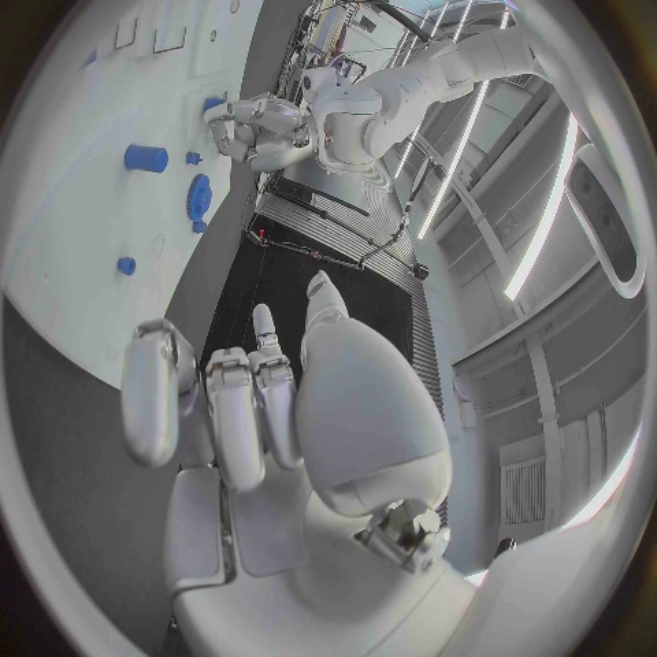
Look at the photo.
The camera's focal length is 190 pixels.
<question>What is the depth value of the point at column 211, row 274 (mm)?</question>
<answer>429 millimeters</answer>
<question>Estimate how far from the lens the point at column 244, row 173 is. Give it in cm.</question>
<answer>42.7 centimeters</answer>
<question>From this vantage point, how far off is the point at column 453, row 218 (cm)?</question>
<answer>248.0 centimeters</answer>
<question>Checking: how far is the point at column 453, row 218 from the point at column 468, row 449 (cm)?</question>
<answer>284.2 centimeters</answer>
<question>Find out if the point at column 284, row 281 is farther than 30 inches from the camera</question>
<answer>Yes</answer>
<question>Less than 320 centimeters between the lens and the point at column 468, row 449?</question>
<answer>Yes</answer>
